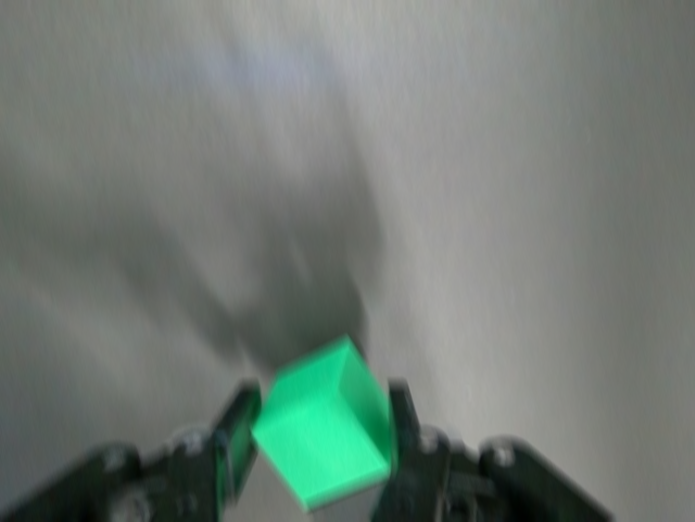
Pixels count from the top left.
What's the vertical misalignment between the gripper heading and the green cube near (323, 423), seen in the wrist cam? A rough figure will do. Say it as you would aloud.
Up fourteen millimetres
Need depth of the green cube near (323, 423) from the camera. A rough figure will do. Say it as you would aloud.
One hundred thirty-four millimetres
